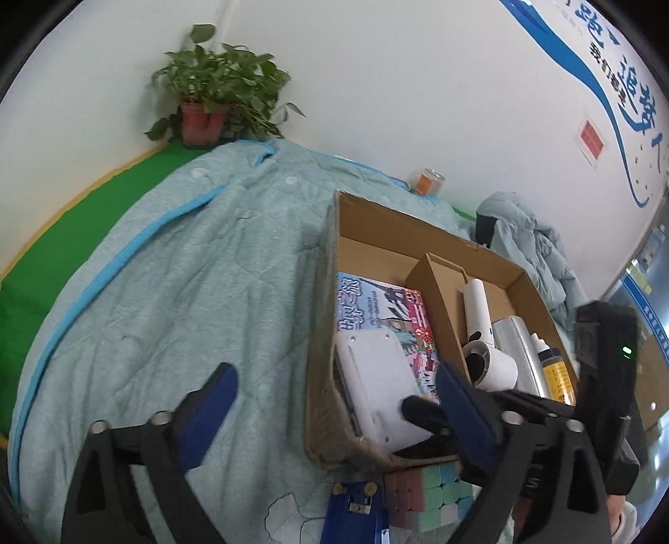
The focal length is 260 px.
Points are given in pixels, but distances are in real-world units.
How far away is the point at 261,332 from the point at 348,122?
2.834 feet

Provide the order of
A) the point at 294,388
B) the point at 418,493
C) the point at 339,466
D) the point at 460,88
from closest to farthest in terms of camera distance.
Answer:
the point at 418,493 → the point at 339,466 → the point at 294,388 → the point at 460,88

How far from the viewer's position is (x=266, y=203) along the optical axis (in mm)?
474

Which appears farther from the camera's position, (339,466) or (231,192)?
(231,192)

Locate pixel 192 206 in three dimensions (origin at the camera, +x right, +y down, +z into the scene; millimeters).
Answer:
(-231, -132, 357)

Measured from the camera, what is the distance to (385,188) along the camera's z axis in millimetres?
817

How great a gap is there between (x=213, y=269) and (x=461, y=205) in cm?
109.8

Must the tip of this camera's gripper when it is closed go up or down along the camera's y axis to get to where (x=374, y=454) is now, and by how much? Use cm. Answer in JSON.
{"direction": "down", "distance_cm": 8.3}

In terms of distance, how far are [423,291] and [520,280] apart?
1.189 feet

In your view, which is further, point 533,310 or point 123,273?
point 533,310

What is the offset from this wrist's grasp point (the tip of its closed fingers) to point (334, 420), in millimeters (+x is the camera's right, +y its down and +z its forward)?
(0, 61, 40)

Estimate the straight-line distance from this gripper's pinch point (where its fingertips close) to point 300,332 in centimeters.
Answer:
17.3

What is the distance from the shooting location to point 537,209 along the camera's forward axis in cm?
101.9

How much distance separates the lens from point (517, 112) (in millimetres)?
701

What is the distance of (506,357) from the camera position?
243 millimetres

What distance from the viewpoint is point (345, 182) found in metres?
0.731

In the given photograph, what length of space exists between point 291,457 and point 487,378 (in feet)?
0.698

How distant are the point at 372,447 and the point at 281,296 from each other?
21.2cm

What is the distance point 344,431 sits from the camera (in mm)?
159

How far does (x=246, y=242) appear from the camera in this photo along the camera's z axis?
371mm

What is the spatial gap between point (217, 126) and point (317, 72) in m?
0.400

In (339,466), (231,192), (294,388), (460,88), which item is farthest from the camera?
(460,88)

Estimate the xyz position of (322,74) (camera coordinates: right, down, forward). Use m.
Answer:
(-0.045, -0.755, 0.673)

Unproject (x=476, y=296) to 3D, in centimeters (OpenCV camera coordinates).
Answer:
(19.8, 1.1, 32.2)

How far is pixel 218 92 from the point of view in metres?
0.464

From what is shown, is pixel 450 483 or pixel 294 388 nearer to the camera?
pixel 450 483

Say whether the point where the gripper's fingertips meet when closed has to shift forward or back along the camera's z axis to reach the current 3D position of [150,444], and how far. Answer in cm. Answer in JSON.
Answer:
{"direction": "back", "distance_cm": 8.3}
